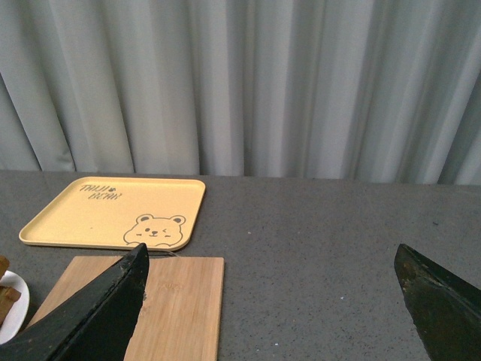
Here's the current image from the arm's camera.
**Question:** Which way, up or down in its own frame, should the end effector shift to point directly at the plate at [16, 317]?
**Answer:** Down

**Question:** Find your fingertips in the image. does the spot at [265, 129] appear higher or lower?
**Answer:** Higher

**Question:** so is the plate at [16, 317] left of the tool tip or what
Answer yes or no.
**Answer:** Yes

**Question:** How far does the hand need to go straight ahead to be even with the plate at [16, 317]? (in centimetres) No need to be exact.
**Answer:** 17 centimetres

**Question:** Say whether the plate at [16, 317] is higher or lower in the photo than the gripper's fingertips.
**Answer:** Lower

